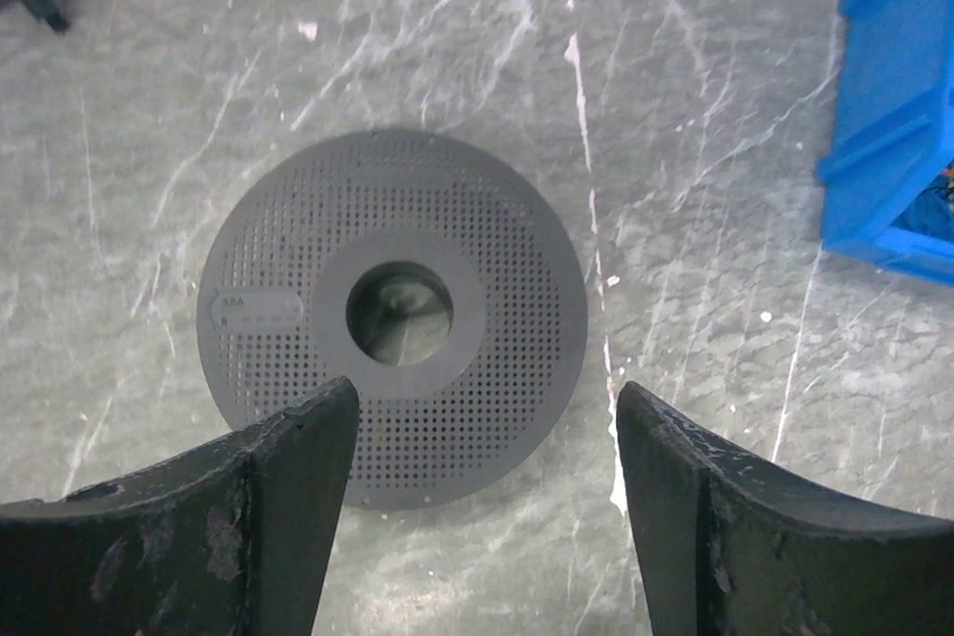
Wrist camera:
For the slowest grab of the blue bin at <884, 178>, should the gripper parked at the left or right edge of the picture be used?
left
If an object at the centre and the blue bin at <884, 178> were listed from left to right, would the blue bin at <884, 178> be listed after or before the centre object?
after
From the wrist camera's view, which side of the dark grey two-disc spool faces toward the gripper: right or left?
right
